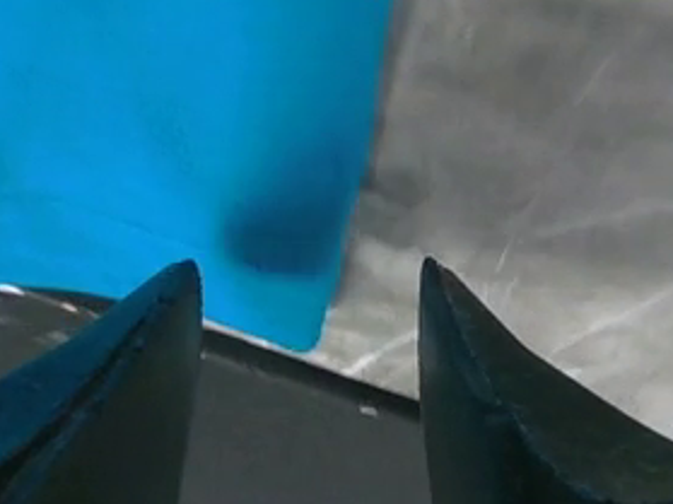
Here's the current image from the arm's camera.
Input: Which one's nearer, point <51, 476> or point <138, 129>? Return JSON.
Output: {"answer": "point <51, 476>"}
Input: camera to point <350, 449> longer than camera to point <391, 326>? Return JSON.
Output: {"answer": true}
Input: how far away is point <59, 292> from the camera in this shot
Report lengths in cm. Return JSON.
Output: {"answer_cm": 19.3}
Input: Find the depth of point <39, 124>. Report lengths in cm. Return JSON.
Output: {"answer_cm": 15.3}
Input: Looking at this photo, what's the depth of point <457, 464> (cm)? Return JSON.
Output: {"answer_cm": 9.9}
